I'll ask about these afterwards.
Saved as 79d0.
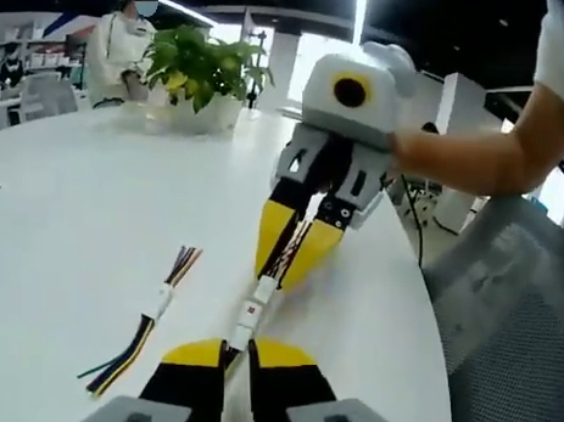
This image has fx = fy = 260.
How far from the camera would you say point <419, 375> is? Roughly 161 mm.
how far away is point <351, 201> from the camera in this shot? Roughly 168 mm.
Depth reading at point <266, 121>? Roughly 1298 mm.
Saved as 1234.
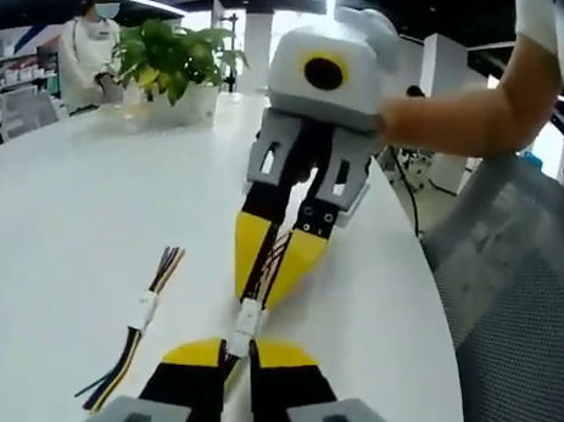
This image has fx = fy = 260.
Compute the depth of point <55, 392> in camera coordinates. Roughly 78 mm.
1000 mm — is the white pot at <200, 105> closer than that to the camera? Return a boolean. True
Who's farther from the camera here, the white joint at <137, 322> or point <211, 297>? Point <211, 297>.
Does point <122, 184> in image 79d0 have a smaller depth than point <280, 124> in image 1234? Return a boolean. False
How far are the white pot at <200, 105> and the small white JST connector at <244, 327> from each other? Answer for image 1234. Roughly 655 mm.
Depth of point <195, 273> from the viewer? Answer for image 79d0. Roughly 207 mm.
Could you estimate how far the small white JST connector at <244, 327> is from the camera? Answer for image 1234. Roughly 124 mm.
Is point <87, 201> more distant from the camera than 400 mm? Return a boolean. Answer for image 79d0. False
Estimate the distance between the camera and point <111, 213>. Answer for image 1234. Roughly 252 mm.
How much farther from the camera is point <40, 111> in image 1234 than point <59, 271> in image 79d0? 1395 mm.
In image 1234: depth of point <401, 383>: Roughly 137 mm.
